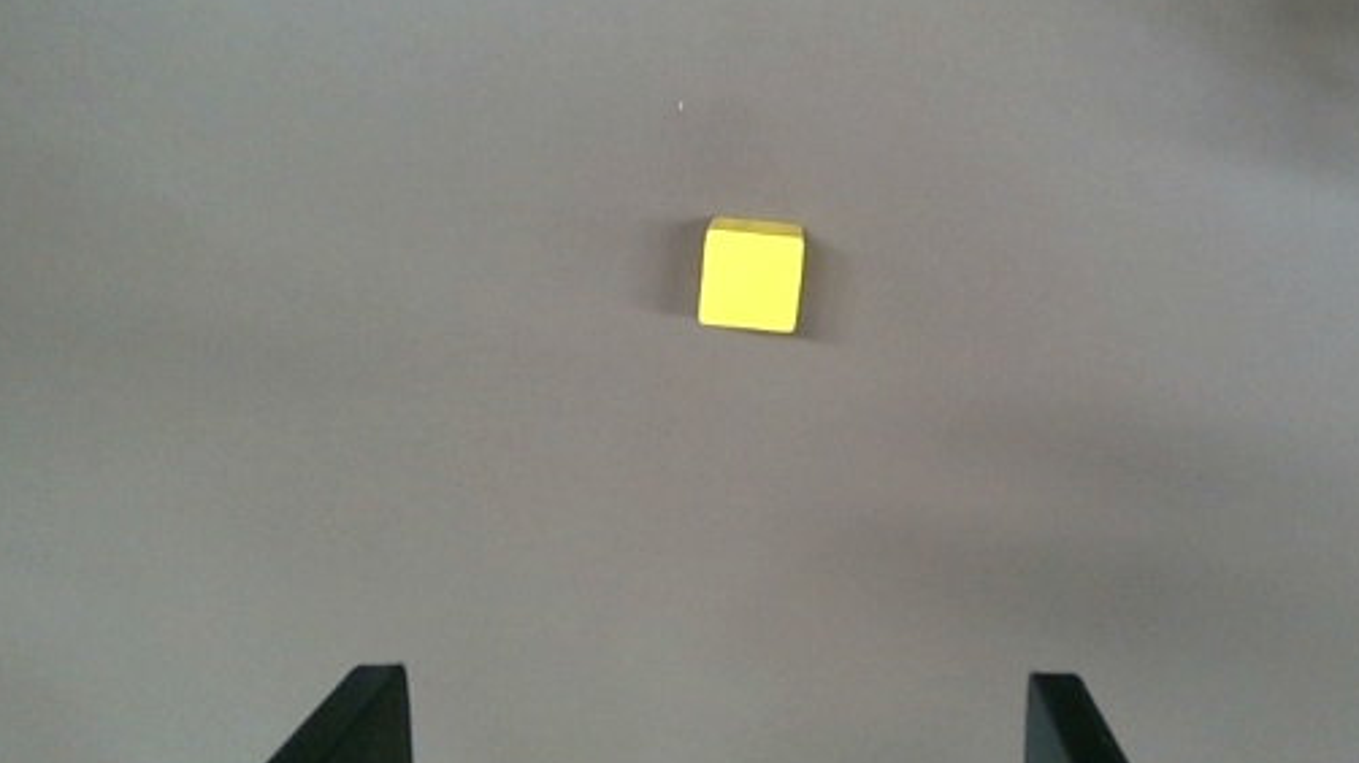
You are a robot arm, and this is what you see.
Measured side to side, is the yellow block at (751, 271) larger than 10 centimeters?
No.
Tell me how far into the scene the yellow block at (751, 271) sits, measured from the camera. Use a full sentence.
The yellow block at (751, 271) sits 52.7 centimeters from the camera.
